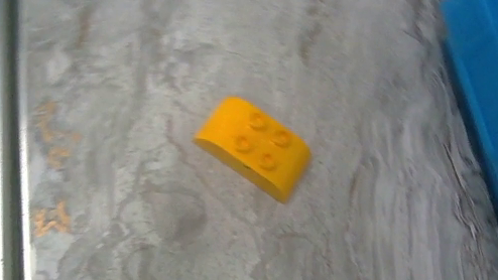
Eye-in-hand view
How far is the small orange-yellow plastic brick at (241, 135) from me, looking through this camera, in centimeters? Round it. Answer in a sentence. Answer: Seen from the camera, the small orange-yellow plastic brick at (241, 135) lies at a depth of 21 cm.
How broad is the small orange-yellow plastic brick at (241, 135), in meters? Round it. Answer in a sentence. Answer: Side to side, the width of the small orange-yellow plastic brick at (241, 135) is about 0.04 m.
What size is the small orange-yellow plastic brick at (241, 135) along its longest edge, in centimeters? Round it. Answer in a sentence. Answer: Lengthwise, the small orange-yellow plastic brick at (241, 135) comes in at around 6 cm.
